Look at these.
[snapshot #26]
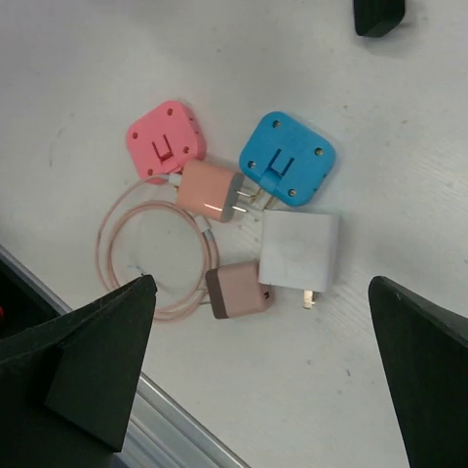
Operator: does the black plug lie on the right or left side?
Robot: Right
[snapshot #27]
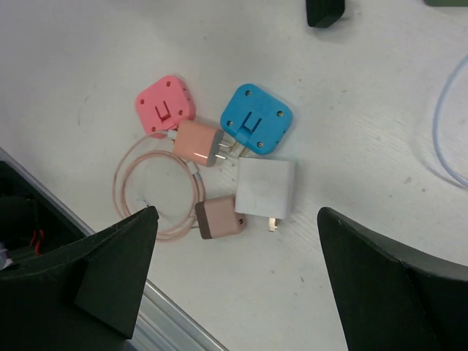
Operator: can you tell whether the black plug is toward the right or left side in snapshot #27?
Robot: Right
